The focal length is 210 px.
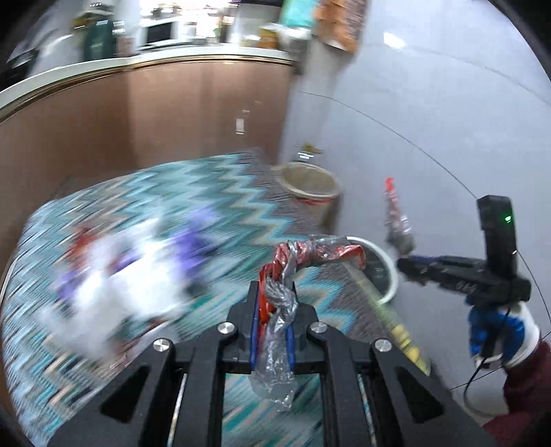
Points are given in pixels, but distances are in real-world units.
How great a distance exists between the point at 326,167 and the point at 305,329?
3.269 feet

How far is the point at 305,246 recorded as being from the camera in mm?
136

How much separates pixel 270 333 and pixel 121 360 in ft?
0.629

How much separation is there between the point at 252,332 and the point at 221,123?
3.917ft

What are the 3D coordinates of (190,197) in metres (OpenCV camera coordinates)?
(-0.147, -0.061, 0.354)

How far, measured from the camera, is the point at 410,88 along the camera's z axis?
0.406 meters

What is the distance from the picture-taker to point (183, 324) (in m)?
0.199

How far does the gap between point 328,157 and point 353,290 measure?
833mm

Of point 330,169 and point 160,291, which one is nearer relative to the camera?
point 160,291

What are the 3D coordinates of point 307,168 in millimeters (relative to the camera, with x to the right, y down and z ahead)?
(160, -293, 946)

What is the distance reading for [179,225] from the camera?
0.991 ft

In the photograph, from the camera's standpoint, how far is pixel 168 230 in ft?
0.954

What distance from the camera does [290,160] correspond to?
1.124 metres

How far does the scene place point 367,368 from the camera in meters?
0.062

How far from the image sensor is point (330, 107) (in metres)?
0.871

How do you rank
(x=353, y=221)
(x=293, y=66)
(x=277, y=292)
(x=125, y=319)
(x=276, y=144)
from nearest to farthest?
(x=277, y=292) < (x=125, y=319) < (x=353, y=221) < (x=293, y=66) < (x=276, y=144)

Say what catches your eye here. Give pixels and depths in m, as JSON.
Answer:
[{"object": "zigzag tablecloth", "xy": [213, 192], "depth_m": 0.371}]

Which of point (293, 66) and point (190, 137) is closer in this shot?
point (293, 66)
